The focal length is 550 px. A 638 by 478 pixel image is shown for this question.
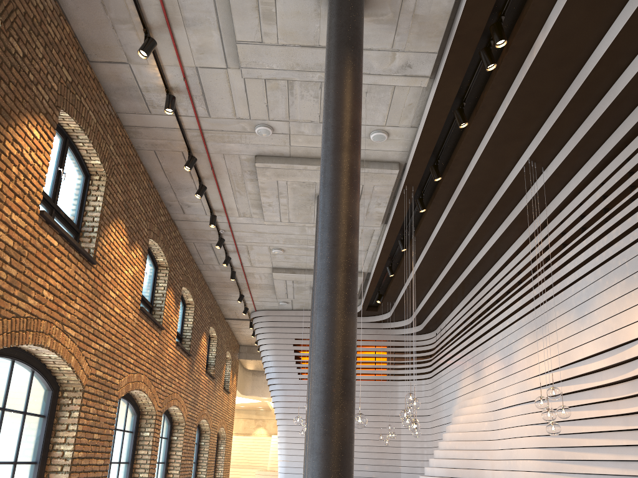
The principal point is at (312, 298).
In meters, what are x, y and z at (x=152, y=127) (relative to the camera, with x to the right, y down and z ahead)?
(-2.41, -2.58, 8.27)

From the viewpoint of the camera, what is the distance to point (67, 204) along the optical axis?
7187mm

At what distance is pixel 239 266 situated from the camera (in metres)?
14.0

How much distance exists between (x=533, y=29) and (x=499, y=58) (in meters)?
0.60

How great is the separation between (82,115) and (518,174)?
237 inches

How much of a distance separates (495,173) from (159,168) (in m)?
5.52

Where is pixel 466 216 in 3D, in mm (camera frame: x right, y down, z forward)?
(2770, -1464, 9858)

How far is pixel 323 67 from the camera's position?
6.66 metres

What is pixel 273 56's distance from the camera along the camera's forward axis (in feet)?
21.4

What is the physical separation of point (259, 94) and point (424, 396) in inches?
437

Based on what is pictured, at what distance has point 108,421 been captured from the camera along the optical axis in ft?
27.1

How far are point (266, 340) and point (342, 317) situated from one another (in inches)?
530

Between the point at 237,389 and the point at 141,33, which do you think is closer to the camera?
the point at 141,33

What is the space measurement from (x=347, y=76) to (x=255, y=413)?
112ft

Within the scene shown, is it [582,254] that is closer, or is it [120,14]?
[120,14]

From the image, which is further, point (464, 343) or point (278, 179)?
point (464, 343)

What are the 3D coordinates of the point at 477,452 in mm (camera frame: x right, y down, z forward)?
(3205, 2992, 10674)

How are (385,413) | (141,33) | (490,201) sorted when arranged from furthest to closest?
(385,413) > (490,201) > (141,33)

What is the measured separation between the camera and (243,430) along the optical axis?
37.1 m

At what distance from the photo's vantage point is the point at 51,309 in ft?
20.6

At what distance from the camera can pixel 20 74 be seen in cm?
540

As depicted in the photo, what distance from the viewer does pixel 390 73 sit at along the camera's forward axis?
671cm

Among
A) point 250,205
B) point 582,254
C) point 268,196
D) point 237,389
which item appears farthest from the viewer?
point 237,389
